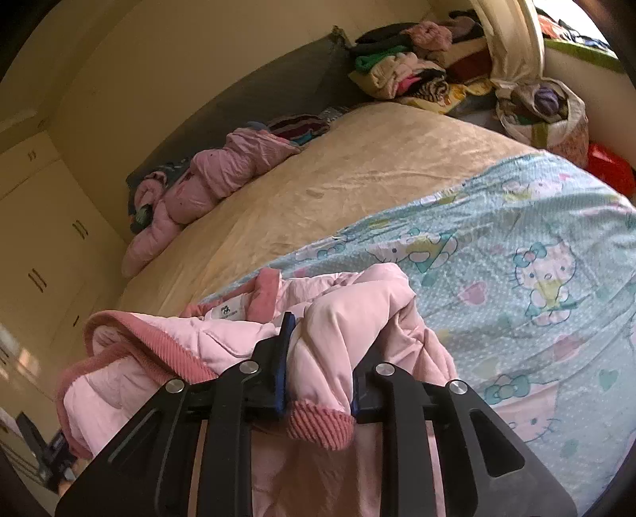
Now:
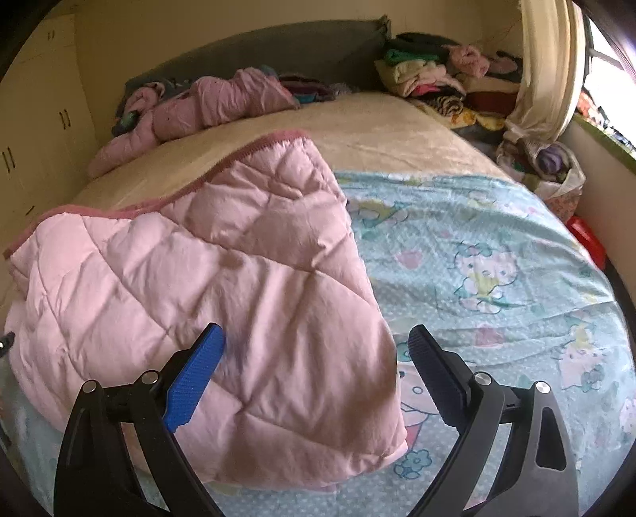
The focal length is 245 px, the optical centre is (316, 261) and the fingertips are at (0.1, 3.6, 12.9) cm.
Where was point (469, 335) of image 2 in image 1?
[548, 354]
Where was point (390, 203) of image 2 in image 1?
[436, 236]
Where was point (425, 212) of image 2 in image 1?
[472, 234]
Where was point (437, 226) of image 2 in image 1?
[488, 243]
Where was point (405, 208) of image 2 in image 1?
[452, 237]
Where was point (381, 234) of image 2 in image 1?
[439, 274]
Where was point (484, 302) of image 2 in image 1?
[554, 311]
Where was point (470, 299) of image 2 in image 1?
[541, 315]
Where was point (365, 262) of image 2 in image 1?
[434, 313]
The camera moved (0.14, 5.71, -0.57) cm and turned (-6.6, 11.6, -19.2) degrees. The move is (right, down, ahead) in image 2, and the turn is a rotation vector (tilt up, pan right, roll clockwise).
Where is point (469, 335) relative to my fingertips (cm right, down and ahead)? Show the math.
In image 1: (548, 354)
Lens distortion: too large to triangulate
Depth ≈ 18.6 cm
Right of the camera ≈ 14.1 cm
Down from the camera ≈ 6.9 cm
Offset = (right, down, depth) − fingertips = (14.1, 6.9, 18.6) − (0.1, 3.6, 12.9) = (14.0, 3.3, 5.7) cm
Between the fingers? no
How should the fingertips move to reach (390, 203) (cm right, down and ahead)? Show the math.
In image 1: (436, 236)
Lens distortion: too large to triangulate
Depth ≈ 32.9 cm
Right of the camera ≈ 10.5 cm
Down from the camera ≈ -8.2 cm
Offset = (right, down, depth) − fingertips = (10.5, -8.2, 32.9) − (0.1, 3.6, 12.9) = (10.4, -11.8, 20.0) cm
Between the fingers? no
